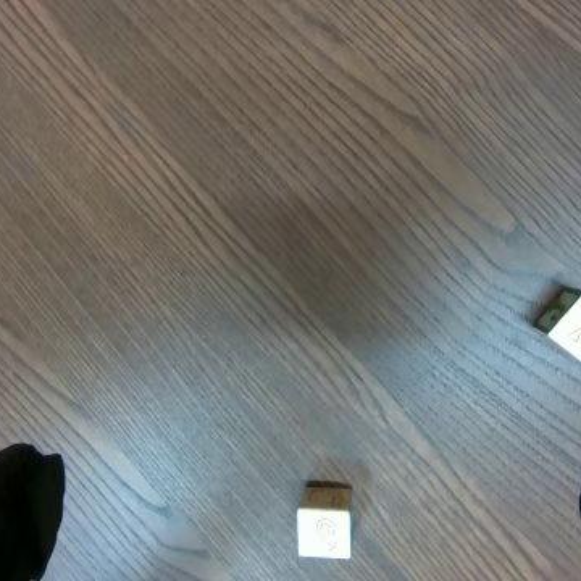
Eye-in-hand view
whats the distance gripper tips -> the stray cube seen at [323, 514]
Report lengths in inches. Number only. Answer: 8.9
